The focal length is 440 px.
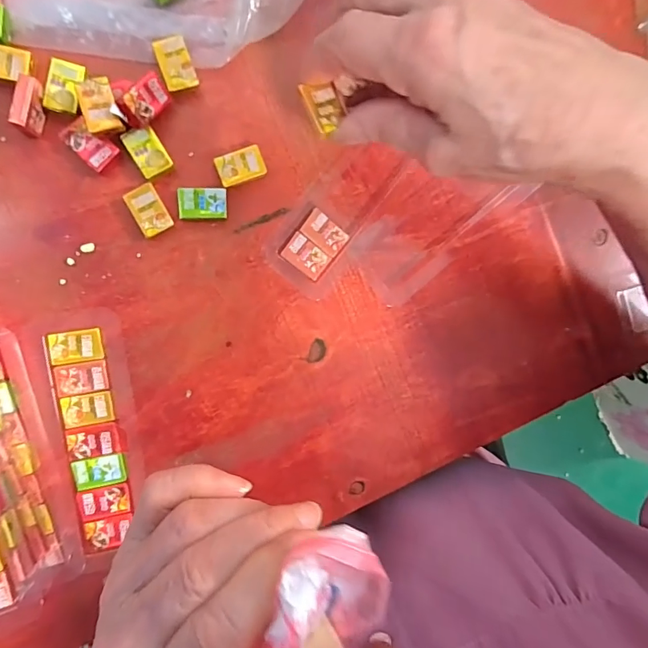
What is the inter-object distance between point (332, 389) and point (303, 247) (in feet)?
0.282

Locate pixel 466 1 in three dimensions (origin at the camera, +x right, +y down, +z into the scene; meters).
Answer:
(0.050, -0.114, 0.153)

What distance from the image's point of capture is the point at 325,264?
251mm

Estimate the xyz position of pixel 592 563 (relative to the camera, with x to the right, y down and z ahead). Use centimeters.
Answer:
(13.6, 12.2, 22.1)

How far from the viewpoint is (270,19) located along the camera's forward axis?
9.49 inches

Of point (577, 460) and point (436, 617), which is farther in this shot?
point (577, 460)

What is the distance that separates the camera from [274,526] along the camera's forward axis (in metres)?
0.152

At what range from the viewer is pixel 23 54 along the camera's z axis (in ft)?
0.732

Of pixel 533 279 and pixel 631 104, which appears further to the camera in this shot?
pixel 533 279

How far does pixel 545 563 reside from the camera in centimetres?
22.6

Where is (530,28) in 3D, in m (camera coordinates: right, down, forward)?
(0.074, -0.106, 0.157)

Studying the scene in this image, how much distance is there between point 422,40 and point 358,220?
0.114 metres

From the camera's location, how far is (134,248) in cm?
24.0

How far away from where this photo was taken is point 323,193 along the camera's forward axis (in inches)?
10.17

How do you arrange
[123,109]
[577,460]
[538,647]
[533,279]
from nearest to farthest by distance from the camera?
1. [538,647]
2. [123,109]
3. [533,279]
4. [577,460]

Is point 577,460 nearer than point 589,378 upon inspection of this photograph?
No

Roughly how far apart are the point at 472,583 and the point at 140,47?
1.103 ft

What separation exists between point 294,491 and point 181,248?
157 mm

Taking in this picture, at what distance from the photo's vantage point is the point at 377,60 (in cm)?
16.7

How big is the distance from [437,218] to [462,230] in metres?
0.018

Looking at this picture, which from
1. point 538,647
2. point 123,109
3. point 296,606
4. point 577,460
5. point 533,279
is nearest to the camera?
point 296,606

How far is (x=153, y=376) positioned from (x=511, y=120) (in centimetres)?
21.3

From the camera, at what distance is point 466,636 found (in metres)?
0.210
